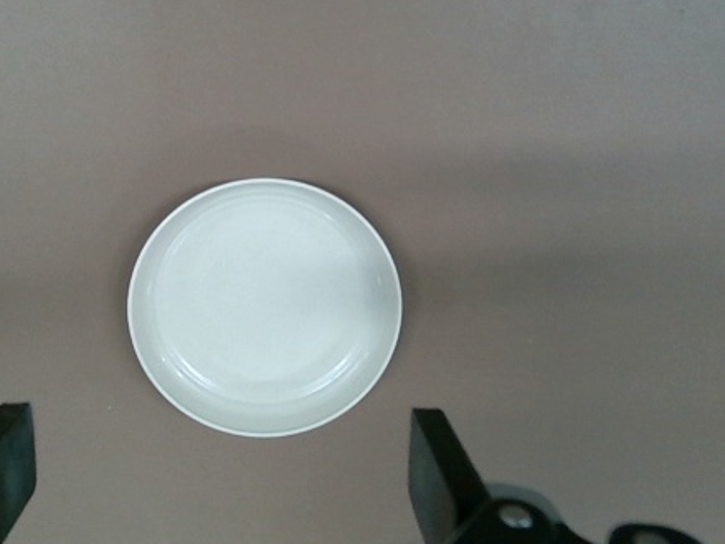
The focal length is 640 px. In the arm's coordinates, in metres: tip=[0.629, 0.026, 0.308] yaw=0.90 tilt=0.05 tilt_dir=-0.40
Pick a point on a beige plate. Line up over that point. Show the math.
Beige plate: pixel (263, 308)
Where the gripper would land: (245, 205)
Offset right in the picture ≈ 0.013 m
Offset up in the picture ≈ -0.080 m
Picture right, in the arm's axes = (cos(yaw), sin(yaw)) = (cos(0.90), sin(0.90)) = (0.622, 0.783)
Picture up, in the arm's axes = (-sin(yaw), cos(yaw)) = (-0.783, 0.622)
Move = offset right * picture right + offset up * picture up = 0.013 * (0.622, 0.783) + (-0.080) * (-0.783, 0.622) = (0.071, -0.040) m
Target = tip + move = (0.629, 0.026) + (0.071, -0.040) = (0.700, -0.014) m
Length of the move = sqrt(0.071^2 + (-0.040)^2) = 0.081 m
Already lined up (within 0.02 m)? 0.081 >= 0.02, so no
